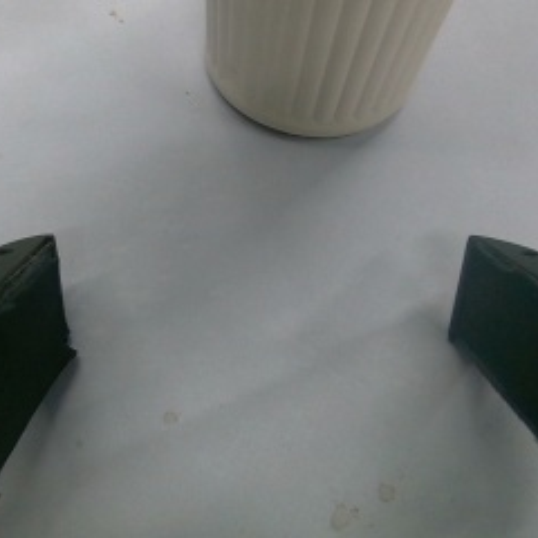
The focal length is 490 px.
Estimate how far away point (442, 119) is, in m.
0.128
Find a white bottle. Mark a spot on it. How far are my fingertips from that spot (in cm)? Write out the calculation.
Where the fingertips would meet: pixel (272, 277), depth ≈ 11.2 cm
White bottle: pixel (312, 61), depth ≈ 10.4 cm
Forward = object depth - fingertip depth = 10.4 - 11.2 = -0.8 cm
Right of the fingertips ≈ 0.8 cm
Down from the fingertips ≈ -4.7 cm
Straight-line distance = √(forward² + right² + down²) = √((-0.8)² + 0.8² + (-4.7)²) = 4.8 cm
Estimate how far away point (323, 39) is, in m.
0.099
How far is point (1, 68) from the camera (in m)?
0.131
